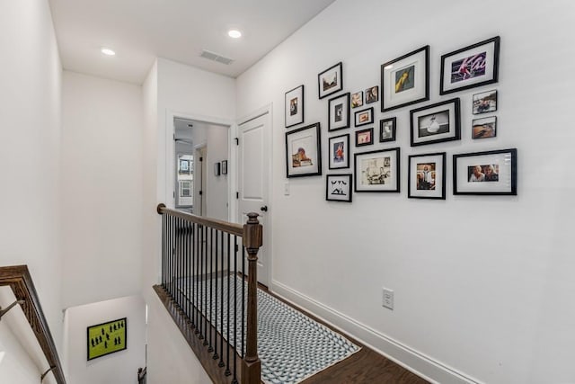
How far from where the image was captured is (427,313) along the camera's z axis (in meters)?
1.69

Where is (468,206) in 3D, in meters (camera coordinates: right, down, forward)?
(0.99, 0.08, 1.53)

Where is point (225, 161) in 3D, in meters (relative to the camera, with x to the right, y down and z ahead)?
(-0.93, -0.46, 4.23)

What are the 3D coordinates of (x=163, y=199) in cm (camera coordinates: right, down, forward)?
(-150, 9, 337)

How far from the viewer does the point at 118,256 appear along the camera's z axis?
13.1 feet

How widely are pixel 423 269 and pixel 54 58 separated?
151 inches

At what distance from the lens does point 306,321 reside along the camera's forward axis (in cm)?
235

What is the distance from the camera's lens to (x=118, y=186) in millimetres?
4004

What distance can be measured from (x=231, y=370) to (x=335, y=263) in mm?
1074

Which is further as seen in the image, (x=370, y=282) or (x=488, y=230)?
(x=370, y=282)

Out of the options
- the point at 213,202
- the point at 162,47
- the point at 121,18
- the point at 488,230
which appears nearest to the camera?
the point at 488,230

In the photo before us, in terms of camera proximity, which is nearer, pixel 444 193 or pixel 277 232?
pixel 444 193

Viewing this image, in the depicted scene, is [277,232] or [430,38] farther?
[277,232]

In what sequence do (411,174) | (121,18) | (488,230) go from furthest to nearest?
(121,18) > (411,174) > (488,230)

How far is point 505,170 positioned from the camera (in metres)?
1.38

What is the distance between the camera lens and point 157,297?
10.4 feet

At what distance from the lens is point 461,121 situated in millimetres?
1541

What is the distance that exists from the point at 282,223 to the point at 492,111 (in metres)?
2.03

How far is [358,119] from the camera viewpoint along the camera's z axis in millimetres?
2107

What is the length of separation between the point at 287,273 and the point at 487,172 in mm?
1997

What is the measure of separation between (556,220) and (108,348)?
19.7 feet

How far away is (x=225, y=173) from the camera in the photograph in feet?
13.9

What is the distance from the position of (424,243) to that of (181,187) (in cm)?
879
